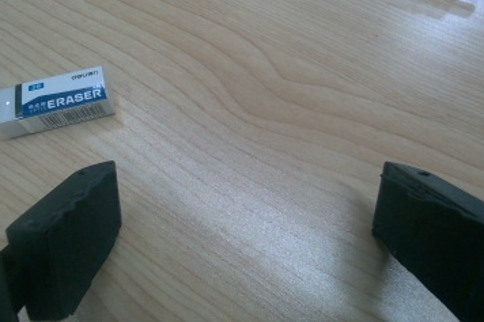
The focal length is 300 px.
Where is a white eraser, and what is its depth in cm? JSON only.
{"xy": [50, 102], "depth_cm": 11.1}
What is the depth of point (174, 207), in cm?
10.4
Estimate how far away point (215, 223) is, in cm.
10.1
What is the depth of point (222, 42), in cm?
14.1
